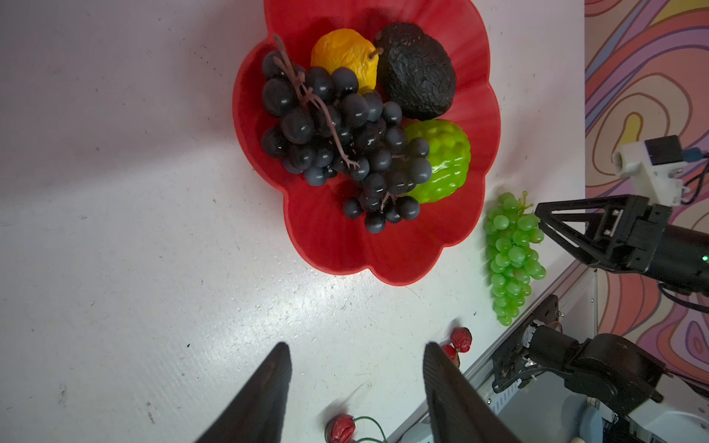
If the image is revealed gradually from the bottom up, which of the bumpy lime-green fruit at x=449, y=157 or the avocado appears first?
The bumpy lime-green fruit
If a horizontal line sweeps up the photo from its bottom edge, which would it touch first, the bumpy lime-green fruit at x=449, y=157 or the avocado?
The bumpy lime-green fruit
